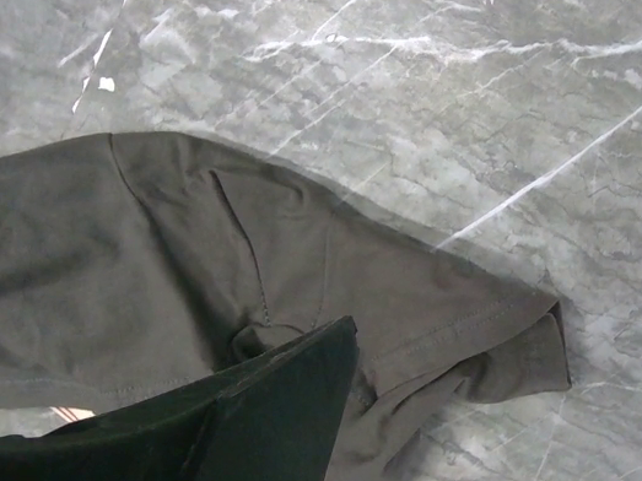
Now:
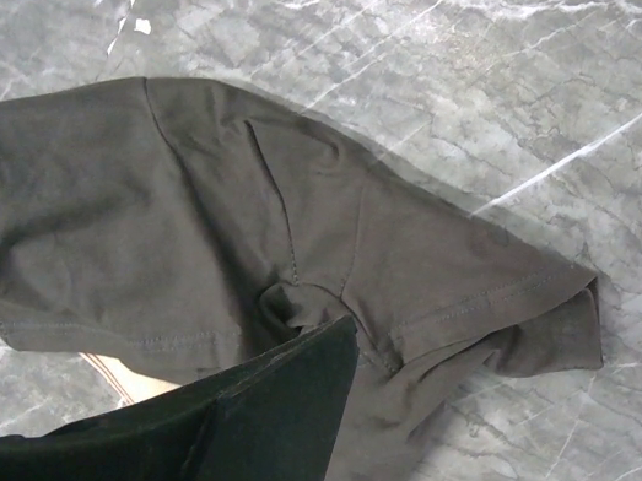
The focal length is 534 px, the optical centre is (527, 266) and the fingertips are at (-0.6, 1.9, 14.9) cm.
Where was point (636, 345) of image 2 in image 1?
[602, 364]
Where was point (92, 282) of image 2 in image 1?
[62, 336]
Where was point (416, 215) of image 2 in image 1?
[381, 252]
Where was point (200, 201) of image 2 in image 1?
[169, 250]
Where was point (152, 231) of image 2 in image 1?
[122, 282]
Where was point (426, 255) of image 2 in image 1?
[393, 290]
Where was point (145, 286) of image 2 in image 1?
[116, 337]
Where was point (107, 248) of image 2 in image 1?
[77, 302]
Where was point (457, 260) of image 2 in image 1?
[423, 293]
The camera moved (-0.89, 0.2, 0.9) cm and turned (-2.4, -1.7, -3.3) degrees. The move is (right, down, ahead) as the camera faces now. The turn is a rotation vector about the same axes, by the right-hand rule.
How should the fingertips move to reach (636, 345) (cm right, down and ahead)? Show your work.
Same point in image 1: (602, 364)
Lens distortion: small
Without the rotation = (602, 364) rotated by (2.4, 1.7, 3.3) degrees = (613, 346)
Parallax in x = 613 - 636 = -23 px
Pixels from centre = 613 - 527 = 86 px
Depth = (focal length · move right - pixels from centre · move ahead) / parallax = (534 · (-0.89) - 86 · 0.9) / (-23) = (-475.26 - 77.4) / (-23) = -552.66 / (-23) = 24.0 cm
Right of the camera = (x - centre x) · depth / focal length = (636 - 527) · 24.0 / 534 = 4.9 cm
Down from the camera = (y - centre y) · depth / focal length = (345 - 266) · 24.0 / 534 = 3.6 cm
Offset = (right, down, depth) - fingertips = (4.9, 3.6, 24.0) - (-0.6, 1.9, 14.9) = (5.5, 1.7, 9.1) cm
Between the fingers? no
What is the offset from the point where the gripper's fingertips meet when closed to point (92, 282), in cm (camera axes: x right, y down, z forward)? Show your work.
Same point in image 1: (62, 336)
Lens distortion: small
Without the rotation = (62, 336) rotated by (2.4, 1.7, 3.3) degrees = (88, 286)
Parallax in x = 88 - 92 = -4 px, too small to triangulate
Estimated depth ≈ 23.4 cm
Right of the camera ≈ -19.3 cm
Down from the camera ≈ 0.7 cm
Offset = (right, down, depth) - fingertips = (-19.3, 0.7, 23.4) - (-0.6, 1.9, 14.9) = (-18.7, -1.2, 8.5) cm
Between the fingers? no
